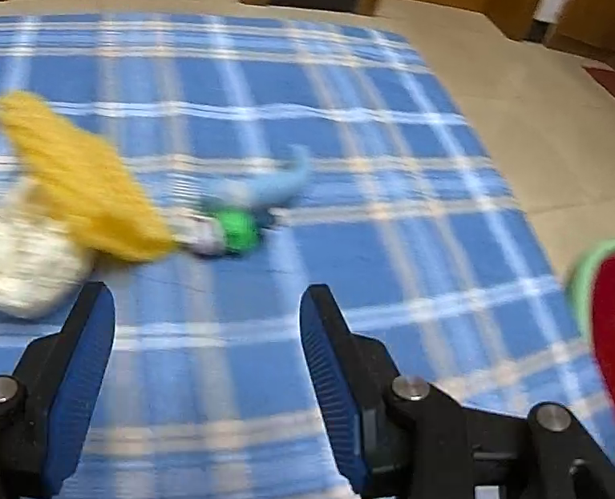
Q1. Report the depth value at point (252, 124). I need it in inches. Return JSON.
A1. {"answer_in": 11.8}

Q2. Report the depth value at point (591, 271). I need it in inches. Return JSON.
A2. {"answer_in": 13.3}

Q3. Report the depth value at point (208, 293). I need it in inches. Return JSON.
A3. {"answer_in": 8.8}

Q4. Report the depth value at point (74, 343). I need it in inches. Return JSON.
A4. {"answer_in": 3.4}

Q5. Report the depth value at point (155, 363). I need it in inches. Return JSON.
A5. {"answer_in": 7.8}

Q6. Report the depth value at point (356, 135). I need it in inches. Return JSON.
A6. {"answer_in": 12.7}

